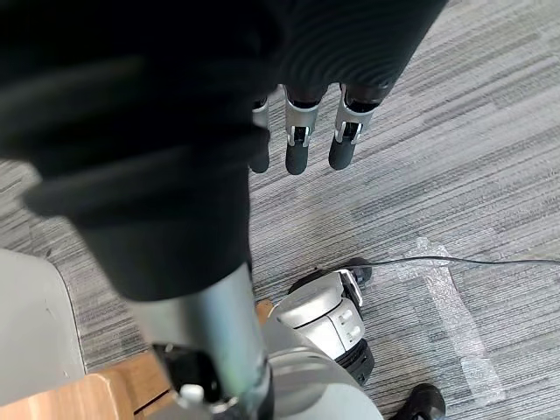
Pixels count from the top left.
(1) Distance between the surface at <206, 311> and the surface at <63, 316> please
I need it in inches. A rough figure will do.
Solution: 41 in.
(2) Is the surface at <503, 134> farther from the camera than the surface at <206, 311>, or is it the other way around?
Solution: The surface at <503, 134>.
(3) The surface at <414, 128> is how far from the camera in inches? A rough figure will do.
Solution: 26 in.
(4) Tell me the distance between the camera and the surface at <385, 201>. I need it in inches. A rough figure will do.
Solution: 26 in.
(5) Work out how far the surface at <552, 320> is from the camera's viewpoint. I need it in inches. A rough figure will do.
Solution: 21 in.
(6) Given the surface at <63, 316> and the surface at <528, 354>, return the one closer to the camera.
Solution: The surface at <528, 354>.
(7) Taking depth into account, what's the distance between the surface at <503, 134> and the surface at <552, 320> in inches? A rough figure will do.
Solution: 16 in.
